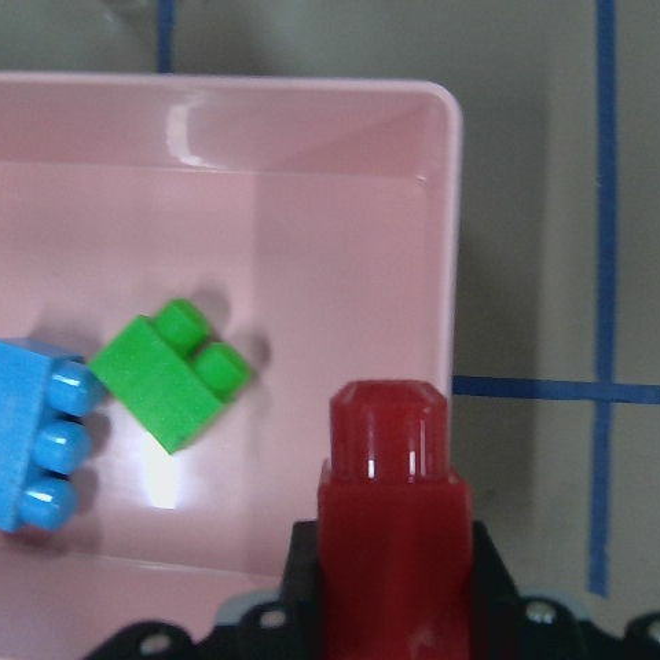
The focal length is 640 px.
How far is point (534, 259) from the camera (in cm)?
33.9
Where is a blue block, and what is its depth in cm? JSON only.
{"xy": [28, 440], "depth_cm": 33.7}
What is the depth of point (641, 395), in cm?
33.0
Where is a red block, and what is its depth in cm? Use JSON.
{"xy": [395, 528], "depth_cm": 13.0}
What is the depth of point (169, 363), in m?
0.33
